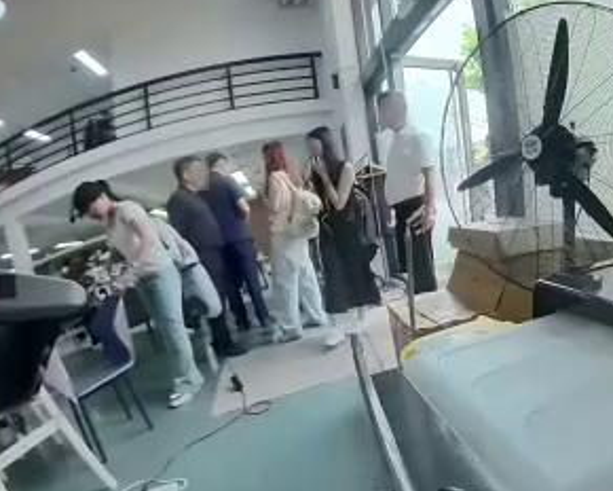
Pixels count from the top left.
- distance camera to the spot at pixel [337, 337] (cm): 256
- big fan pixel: [571, 142]
